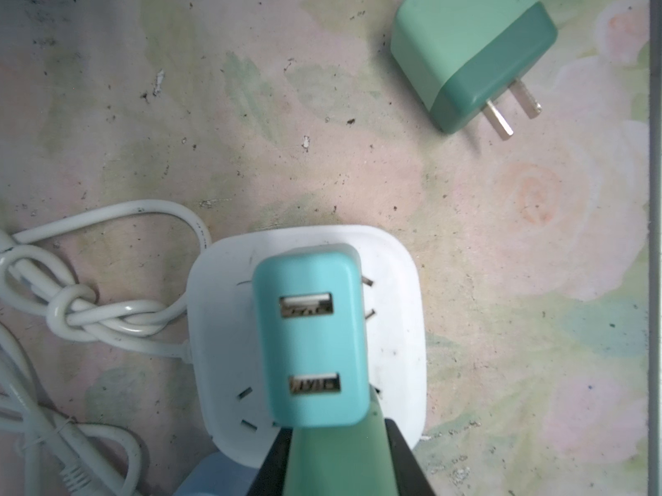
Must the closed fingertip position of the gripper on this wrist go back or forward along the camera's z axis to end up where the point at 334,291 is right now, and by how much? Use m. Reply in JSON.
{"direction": "back", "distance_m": 0.029}

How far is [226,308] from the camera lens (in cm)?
11.2

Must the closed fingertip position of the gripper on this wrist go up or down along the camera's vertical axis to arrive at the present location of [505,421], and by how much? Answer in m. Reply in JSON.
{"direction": "down", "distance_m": 0.025}

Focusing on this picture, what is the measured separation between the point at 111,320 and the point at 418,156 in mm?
170

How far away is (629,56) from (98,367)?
0.291m

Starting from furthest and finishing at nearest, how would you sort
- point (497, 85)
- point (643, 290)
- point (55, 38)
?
point (55, 38)
point (643, 290)
point (497, 85)

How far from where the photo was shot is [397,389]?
10.7 centimetres

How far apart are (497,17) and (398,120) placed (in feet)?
0.148

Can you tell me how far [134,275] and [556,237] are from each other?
0.208 meters

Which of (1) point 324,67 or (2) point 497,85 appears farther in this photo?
(1) point 324,67

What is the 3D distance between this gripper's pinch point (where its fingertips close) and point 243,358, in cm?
4.6

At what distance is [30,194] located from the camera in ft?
0.493

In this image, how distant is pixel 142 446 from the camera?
154 mm

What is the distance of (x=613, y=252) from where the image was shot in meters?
0.123

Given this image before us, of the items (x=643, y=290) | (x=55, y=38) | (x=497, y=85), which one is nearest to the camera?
(x=497, y=85)

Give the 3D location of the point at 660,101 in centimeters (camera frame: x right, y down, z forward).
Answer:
(14.0, -5.8, 11.8)

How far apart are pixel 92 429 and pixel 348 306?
183 mm

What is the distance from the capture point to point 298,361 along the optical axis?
0.065m

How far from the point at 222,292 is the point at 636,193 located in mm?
183

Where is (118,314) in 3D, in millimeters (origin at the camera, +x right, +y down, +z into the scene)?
(-106, 32, 141)

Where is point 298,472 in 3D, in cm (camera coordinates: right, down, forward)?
(-0.7, 4.8, 6.1)

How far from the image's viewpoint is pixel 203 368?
11.4 cm

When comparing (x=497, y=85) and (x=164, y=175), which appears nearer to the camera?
(x=497, y=85)

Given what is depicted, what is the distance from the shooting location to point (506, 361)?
5.11 inches

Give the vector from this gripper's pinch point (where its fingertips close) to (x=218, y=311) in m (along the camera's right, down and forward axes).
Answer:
(-0.048, -0.032, 0.020)

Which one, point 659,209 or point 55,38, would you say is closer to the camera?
point 659,209

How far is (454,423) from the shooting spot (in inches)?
5.27
